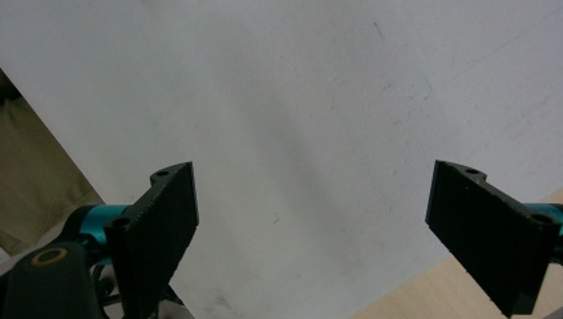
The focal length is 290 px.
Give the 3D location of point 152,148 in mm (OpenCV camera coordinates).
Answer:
(-93, -8, 209)

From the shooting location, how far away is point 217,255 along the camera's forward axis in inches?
8.71

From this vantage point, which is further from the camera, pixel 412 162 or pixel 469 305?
pixel 469 305

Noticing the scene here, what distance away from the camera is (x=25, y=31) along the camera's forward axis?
0.195 m

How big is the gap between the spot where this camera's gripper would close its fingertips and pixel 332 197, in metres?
0.112

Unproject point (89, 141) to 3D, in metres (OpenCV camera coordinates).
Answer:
(-0.138, -0.013, 0.207)

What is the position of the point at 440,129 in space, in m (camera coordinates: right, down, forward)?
(0.118, -0.022, 0.214)

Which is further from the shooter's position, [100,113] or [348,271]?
[348,271]

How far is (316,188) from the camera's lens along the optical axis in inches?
8.52

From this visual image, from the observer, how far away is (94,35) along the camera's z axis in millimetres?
197

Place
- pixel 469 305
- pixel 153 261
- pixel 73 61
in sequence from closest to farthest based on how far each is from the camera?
pixel 153 261 → pixel 73 61 → pixel 469 305

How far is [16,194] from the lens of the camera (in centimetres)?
31.1

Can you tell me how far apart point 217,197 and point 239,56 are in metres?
0.103

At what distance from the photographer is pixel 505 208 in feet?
0.226

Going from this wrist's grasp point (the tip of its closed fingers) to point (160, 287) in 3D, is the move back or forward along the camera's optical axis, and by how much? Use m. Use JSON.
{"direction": "back", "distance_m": 0.039}

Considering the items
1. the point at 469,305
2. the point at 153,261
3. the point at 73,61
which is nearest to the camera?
the point at 153,261

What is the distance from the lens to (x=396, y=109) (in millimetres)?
211

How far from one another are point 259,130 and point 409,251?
150mm

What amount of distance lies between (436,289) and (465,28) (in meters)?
0.212

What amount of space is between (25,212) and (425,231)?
0.404 m

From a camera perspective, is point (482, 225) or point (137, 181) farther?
point (137, 181)

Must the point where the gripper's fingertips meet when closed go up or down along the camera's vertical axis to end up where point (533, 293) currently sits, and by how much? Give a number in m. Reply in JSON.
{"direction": "down", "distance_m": 0.023}

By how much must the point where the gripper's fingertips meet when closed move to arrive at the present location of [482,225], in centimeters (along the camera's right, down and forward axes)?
(4.5, 1.1, -3.7)

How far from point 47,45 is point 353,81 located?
21.5 cm

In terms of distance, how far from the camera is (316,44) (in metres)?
0.203

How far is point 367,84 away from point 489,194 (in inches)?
5.83

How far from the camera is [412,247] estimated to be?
0.226 m
